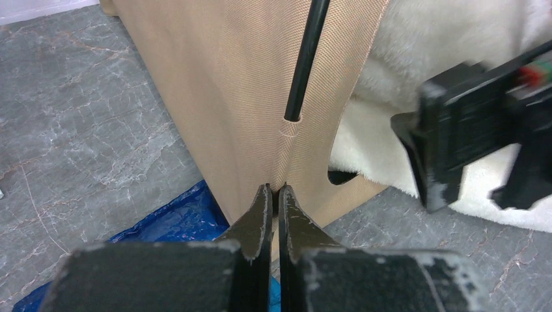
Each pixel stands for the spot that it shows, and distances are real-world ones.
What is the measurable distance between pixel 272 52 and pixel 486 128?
0.099m

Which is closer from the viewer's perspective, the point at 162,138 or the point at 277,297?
the point at 277,297

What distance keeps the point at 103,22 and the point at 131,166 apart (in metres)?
0.224

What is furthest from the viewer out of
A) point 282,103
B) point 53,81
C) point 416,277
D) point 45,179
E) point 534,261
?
point 53,81

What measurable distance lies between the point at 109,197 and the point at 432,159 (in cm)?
29.9

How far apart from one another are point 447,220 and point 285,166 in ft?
0.923

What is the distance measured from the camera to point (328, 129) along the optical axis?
13.7 centimetres

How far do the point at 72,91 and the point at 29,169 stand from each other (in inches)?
4.06

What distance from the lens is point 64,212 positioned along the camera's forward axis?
0.280m

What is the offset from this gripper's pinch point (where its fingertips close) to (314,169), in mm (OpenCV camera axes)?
(21, -11, 9)

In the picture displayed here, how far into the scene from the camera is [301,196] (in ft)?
0.565

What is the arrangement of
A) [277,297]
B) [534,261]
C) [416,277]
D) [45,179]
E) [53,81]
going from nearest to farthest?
[416,277] < [277,297] < [45,179] < [534,261] < [53,81]

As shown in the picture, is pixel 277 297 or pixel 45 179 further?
pixel 45 179

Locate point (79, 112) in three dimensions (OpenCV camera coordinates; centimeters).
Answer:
(-23.5, -5.2, 32.5)

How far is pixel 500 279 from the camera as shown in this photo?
30.2 cm

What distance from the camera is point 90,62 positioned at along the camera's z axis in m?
0.355

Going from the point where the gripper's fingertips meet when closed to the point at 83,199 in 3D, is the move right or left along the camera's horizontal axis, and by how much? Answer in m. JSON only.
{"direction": "left", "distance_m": 0.201}

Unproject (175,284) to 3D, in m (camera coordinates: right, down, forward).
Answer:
(-0.011, 0.014, 0.030)

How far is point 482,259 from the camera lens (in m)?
0.309

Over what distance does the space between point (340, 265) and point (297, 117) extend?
86mm

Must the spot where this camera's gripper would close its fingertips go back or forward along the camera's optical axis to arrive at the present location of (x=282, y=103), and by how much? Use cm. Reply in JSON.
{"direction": "back", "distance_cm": 3.1}

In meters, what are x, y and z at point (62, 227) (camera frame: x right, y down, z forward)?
(-0.216, 0.070, 0.275)

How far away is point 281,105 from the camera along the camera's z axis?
4.68 inches

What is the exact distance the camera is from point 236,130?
0.515ft

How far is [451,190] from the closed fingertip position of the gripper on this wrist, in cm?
10.5

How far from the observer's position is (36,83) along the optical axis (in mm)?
334

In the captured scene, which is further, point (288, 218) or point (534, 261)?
point (534, 261)
